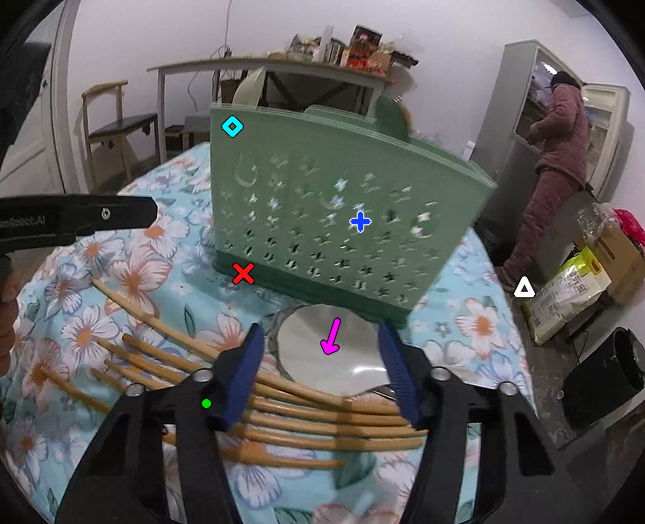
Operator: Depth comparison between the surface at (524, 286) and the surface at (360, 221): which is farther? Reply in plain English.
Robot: Depth comparison of the surface at (524, 286) and the surface at (360, 221): the farther is the surface at (524, 286).
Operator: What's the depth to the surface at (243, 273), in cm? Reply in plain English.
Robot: Relative to the camera, the surface at (243, 273) sits at a depth of 20.6 cm.
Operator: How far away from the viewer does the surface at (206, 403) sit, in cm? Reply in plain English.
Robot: Along the camera's viewing axis, the surface at (206, 403) is 6.2 cm out.
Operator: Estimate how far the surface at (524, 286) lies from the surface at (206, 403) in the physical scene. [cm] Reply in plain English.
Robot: Taking depth into account, the surface at (206, 403) and the surface at (524, 286) are 174.5 cm apart.
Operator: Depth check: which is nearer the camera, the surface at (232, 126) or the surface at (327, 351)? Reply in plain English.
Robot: Depth-wise, of the surface at (232, 126) and the surface at (327, 351), the nearer is the surface at (232, 126).
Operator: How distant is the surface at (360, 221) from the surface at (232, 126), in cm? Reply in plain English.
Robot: Measured point to point, the surface at (232, 126) and the surface at (360, 221) are 10.0 cm apart.
